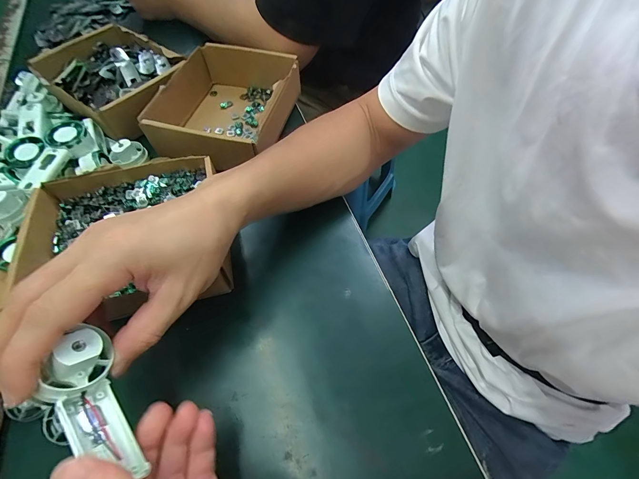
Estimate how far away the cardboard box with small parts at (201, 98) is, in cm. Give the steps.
Endpoints: (140, 112), (291, 112)
Actual span: about 19.1 cm
Span in pixels = 291 - 140 = 151 px
Focal length: about 310 px
Depth = focal length * actual span / span in pixels = 310 * 19.1 / 151 = 39.2 cm
